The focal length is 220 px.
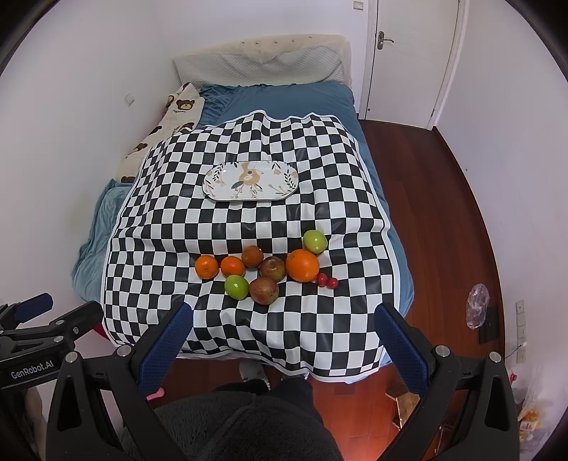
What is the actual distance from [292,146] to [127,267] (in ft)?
2.123

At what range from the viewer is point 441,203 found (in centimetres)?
144.0

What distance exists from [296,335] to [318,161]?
489 millimetres

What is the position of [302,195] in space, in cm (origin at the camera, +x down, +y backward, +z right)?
(-12.0, -57.9, 5.5)

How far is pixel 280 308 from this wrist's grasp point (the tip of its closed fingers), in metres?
0.356

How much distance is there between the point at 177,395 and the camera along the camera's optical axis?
42.68 inches

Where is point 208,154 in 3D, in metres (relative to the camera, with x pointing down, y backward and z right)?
(-0.284, -0.652, -0.242)

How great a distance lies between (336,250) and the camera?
534mm

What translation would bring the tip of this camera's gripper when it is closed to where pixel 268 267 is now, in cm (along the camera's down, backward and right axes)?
(2.8, -38.4, -3.4)

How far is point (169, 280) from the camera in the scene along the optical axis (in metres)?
0.534

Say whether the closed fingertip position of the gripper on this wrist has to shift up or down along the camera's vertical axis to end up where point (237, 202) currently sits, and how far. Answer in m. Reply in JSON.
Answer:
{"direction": "up", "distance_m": 0.140}

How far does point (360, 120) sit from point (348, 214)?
200.8cm

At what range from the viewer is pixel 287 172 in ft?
2.067

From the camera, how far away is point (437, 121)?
1.734 metres

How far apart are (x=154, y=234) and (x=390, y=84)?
2.289 meters

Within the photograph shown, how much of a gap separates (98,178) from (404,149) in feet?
8.132

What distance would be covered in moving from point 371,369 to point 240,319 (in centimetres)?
33.4

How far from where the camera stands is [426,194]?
1.486 m

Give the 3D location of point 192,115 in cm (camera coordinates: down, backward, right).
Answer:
(-96.6, -139.0, -69.2)

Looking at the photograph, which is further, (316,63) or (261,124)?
(316,63)

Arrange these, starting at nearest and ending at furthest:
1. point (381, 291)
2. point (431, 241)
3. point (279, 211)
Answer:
point (381, 291) → point (279, 211) → point (431, 241)

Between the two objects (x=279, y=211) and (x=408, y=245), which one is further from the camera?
(x=408, y=245)

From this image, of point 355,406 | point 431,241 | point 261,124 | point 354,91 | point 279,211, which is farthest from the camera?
point 354,91

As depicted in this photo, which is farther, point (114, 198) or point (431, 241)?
point (431, 241)

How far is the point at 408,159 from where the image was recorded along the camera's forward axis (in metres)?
1.669

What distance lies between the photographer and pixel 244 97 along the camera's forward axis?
1.503 meters

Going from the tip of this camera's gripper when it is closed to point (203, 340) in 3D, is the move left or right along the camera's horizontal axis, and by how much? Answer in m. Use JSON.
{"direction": "left", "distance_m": 0.192}
